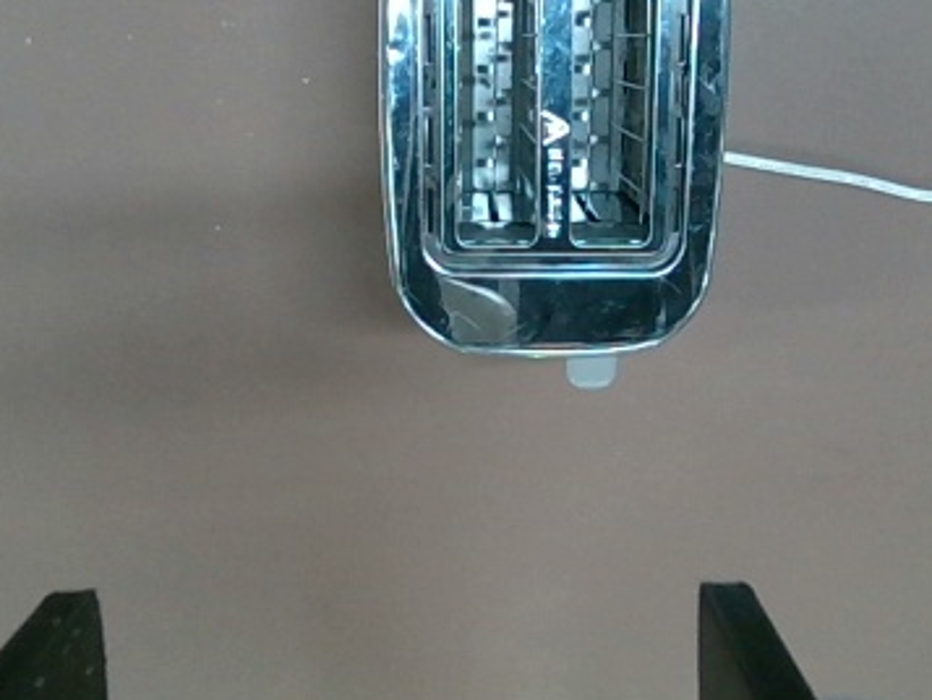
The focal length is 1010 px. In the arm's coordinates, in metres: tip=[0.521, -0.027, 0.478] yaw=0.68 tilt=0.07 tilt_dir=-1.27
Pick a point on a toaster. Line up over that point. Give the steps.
Toaster: at (557, 116)
Going straight down, the gripper lands at: (455, 246)
Offset right in the picture ≈ 0.046 m
Offset up in the picture ≈ 0.059 m
Picture right, in the arm's axes = (cos(yaw), sin(yaw)) = (cos(0.68), sin(0.68)) = (0.778, 0.629)
Picture up, in the arm's axes = (-sin(yaw), cos(yaw)) = (-0.629, 0.778)
Move = offset right · picture right + offset up · picture up = 0.046 · (0.778, 0.629) + 0.059 · (-0.629, 0.778) = (-0.001, 0.075) m
New position = tip + move = (0.521, -0.027) + (-0.001, 0.075) = (0.520, 0.048) m
Distance to move = √((-0.001)² + 0.075²) = 0.075 m
Lined up to begin with (within 0.02 m)? 0.075 ≥ 0.02, so no
